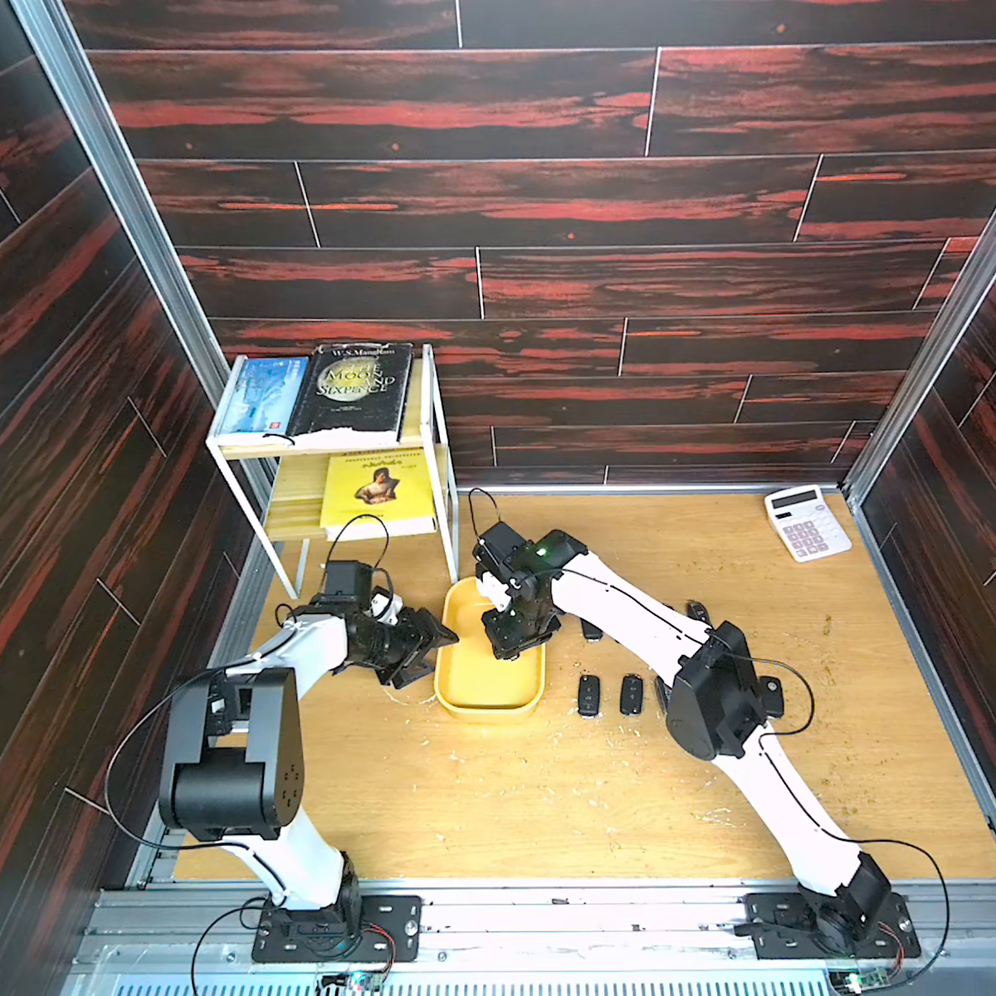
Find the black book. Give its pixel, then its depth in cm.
(344, 386), 88.0 cm
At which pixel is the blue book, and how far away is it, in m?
(266, 398), 0.870 m
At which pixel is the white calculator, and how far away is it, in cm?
(805, 516), 116.0 cm
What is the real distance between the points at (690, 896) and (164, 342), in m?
1.085
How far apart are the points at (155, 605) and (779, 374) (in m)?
1.068
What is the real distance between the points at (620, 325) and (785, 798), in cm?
71.4
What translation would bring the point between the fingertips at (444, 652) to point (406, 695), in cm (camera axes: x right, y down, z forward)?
-6.3, 7.1, 1.9
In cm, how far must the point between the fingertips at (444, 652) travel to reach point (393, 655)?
12.2
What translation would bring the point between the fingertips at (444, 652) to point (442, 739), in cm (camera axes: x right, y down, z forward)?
0.1, 12.8, -2.0
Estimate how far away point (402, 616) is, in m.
0.866
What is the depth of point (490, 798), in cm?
85.8
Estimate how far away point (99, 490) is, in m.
0.773
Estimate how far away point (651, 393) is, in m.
1.080
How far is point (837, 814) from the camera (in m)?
0.847
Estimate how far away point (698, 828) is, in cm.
83.4
